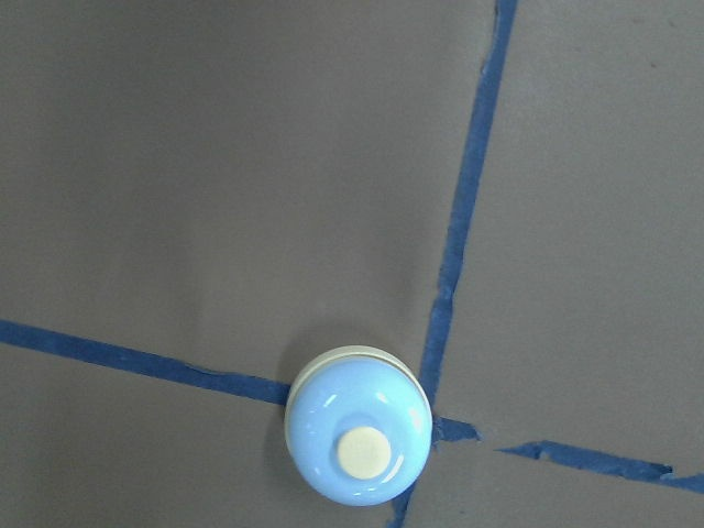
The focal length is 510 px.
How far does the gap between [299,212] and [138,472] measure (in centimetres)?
13.7

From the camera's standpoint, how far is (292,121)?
22.8 centimetres

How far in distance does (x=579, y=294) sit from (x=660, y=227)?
50 millimetres

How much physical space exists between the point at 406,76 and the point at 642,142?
115 millimetres

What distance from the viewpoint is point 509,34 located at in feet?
0.764

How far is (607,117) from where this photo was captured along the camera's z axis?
23.7 cm

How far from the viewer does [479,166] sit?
0.767ft

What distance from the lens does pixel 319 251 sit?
0.231 meters

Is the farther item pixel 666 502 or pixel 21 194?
pixel 666 502

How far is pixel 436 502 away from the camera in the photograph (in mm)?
237

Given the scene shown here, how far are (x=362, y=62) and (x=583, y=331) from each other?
0.160m

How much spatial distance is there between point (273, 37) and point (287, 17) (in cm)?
1.1

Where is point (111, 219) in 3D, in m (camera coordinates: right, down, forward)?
(-0.106, -0.021, 0.225)

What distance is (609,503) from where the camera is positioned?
0.793ft

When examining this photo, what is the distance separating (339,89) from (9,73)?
0.143 metres

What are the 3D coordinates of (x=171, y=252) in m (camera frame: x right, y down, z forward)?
(-0.080, -0.006, 0.227)

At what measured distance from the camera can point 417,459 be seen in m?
0.202

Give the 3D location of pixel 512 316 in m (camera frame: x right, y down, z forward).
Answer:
(0.074, 0.023, 0.237)

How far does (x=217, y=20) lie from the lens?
0.225 m
